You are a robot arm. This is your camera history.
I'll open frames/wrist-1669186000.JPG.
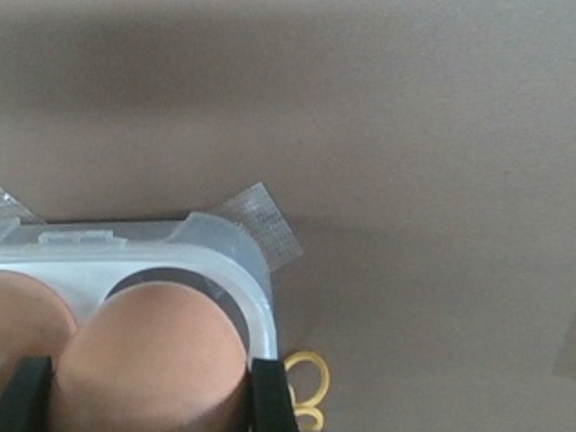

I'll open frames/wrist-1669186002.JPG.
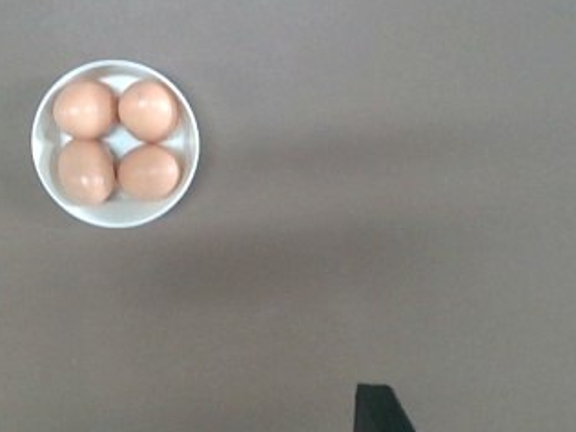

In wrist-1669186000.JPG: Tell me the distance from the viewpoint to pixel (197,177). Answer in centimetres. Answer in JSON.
{"value_cm": 20.4}
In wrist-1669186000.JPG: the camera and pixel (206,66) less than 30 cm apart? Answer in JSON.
{"value": true}
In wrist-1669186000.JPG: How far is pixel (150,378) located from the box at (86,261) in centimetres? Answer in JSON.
{"value_cm": 4.8}
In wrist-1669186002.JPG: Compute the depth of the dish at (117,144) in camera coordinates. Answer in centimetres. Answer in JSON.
{"value_cm": 51.1}
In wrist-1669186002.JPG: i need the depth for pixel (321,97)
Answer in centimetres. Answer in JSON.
{"value_cm": 53.6}
